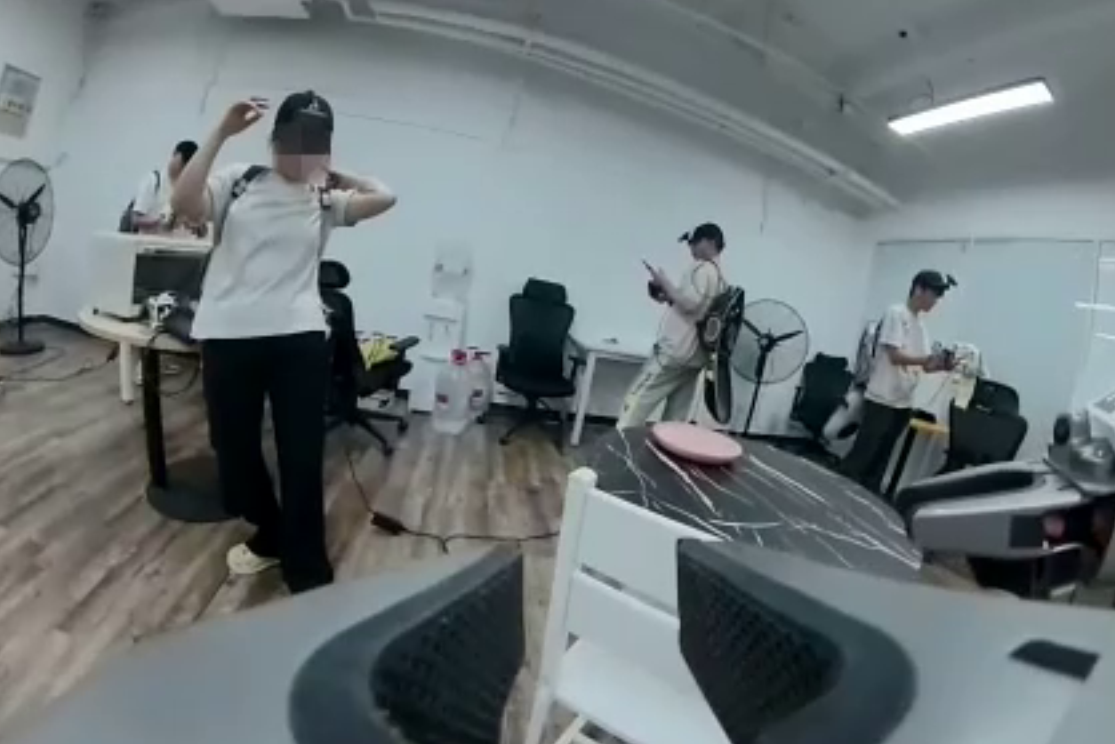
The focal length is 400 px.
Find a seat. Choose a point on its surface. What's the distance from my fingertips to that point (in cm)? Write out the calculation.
Where the fingertips would meet: at (620, 535), depth: about 11.0 cm
Seat: at (534, 366), depth: about 294.8 cm
Ahead = object depth - fingertip depth = 294.8 - 11.0 = 283.8 cm
Right of the fingertips: about -43.7 cm
Down from the fingertips: about 6.9 cm
Distance = sqrt(ahead^2 + right^2 + down^2) = sqrt(283.8^2 + (-43.7)^2 + 6.9^2) = 287.2 cm
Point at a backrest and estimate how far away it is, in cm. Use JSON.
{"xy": [636, 569], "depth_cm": 43.5}
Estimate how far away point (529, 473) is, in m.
2.243
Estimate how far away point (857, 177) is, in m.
3.094
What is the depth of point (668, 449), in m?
1.005
